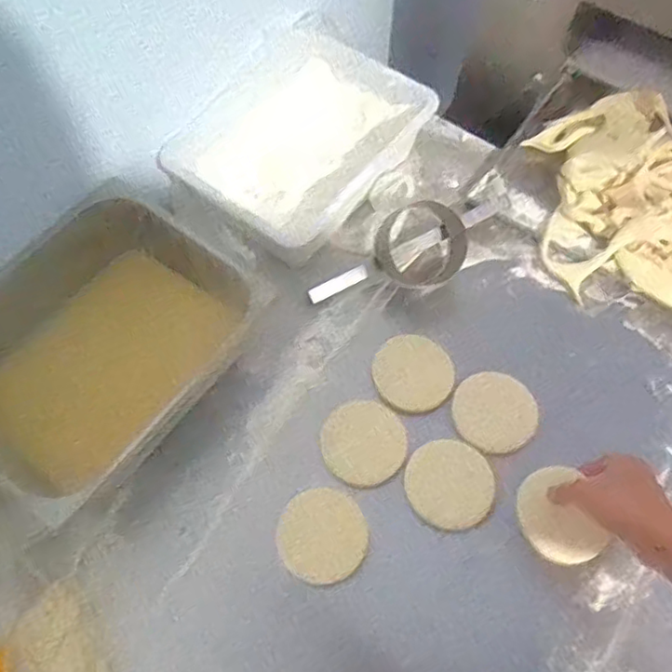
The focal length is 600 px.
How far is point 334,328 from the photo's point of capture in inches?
29.50

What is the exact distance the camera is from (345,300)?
761 millimetres

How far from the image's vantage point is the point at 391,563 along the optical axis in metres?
0.633

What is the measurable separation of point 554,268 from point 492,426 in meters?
0.247

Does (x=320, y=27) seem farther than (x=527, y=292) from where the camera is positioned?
Yes

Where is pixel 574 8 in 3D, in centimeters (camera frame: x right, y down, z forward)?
(31.3, -42.9, 79.2)

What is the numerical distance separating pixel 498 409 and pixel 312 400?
21.4 cm

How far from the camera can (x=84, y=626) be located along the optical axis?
1.943ft

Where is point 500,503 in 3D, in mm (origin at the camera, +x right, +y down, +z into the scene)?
(178, 181, 656)

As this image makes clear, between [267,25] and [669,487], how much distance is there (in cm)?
76.3

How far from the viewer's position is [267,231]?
73.5 centimetres

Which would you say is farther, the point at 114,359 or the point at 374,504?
the point at 114,359

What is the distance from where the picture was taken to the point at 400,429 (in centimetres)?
68.8

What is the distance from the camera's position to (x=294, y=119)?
86.8 centimetres

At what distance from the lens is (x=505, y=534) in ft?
2.111

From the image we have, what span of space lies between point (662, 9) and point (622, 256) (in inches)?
11.83

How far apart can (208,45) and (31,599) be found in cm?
67.3

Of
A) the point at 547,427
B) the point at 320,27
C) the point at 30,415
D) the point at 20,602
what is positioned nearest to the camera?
the point at 20,602

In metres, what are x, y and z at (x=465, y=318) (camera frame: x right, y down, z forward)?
(0.168, -0.022, 0.780)

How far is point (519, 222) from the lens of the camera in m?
0.820

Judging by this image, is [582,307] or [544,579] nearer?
[544,579]

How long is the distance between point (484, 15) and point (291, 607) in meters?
0.827

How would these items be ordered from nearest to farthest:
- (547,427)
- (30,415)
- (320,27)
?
(30,415) < (547,427) < (320,27)
